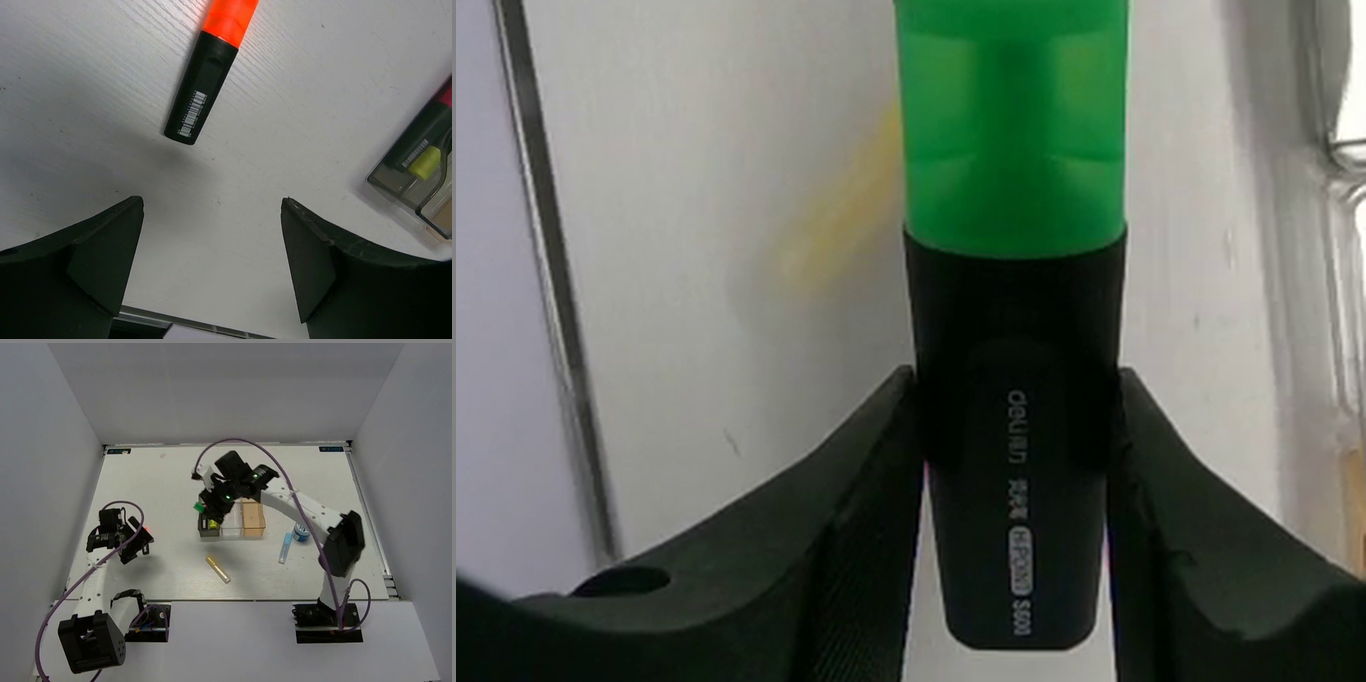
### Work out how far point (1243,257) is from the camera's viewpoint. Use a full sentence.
The picture puts point (1243,257) at a depth of 29.2 cm.

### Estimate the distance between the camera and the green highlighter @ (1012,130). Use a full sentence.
The camera depth at the green highlighter @ (1012,130) is 11.2 cm.

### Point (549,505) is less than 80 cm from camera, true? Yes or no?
yes

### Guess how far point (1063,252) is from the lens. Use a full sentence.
Measured from the camera, point (1063,252) is 12.0 cm away.

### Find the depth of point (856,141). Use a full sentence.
Point (856,141) sits 31.6 cm from the camera.

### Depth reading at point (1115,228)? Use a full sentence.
Seen from the camera, point (1115,228) lies at a depth of 12.1 cm.

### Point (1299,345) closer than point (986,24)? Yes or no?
no

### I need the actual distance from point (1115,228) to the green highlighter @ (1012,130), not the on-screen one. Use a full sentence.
distance from point (1115,228) to the green highlighter @ (1012,130) is roughly 1.8 cm

